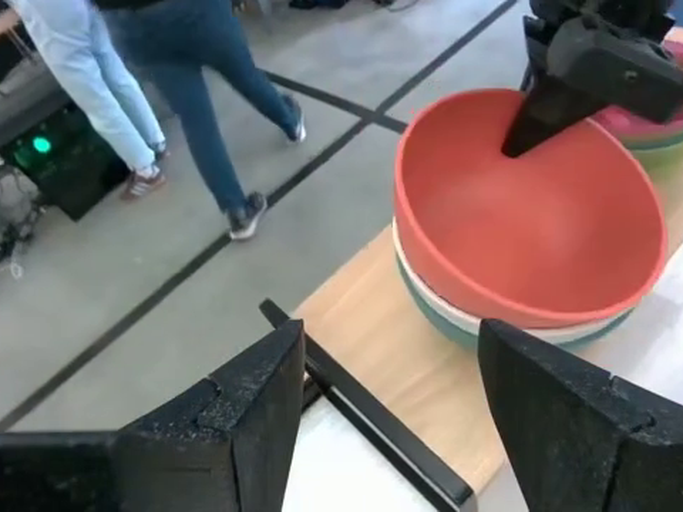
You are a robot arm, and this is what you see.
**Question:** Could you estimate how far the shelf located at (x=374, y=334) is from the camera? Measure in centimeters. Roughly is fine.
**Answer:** 36 centimeters

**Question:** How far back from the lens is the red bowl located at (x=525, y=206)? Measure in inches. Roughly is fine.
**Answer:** 12 inches

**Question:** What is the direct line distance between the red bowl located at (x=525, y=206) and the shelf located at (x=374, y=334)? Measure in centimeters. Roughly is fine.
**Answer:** 15 centimeters

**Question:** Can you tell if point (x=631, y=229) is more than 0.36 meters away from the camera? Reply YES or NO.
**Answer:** NO

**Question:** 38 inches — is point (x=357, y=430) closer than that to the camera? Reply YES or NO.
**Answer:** YES

